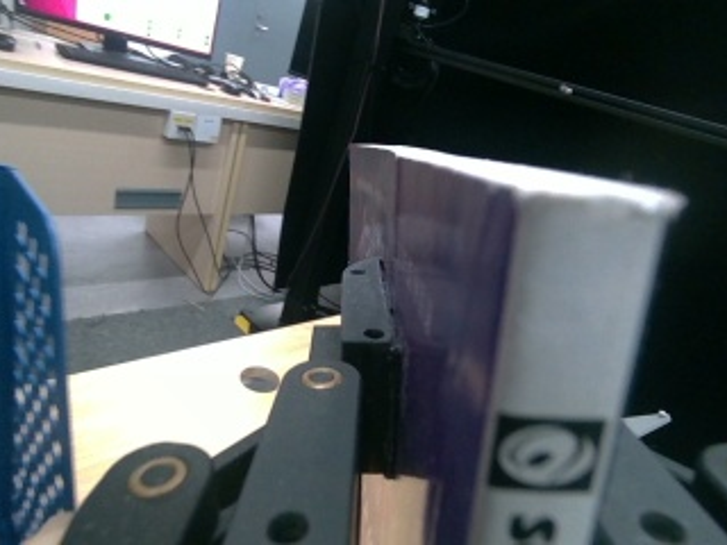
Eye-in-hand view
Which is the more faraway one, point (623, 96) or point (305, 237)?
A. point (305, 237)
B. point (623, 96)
A
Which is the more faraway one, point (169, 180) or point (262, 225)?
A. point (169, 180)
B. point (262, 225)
B
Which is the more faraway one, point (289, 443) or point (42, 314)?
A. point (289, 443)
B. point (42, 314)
B
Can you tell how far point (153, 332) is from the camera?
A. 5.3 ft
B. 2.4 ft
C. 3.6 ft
A
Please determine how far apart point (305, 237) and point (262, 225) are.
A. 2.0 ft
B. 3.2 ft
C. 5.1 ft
A
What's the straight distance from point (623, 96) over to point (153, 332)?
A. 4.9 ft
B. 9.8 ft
A
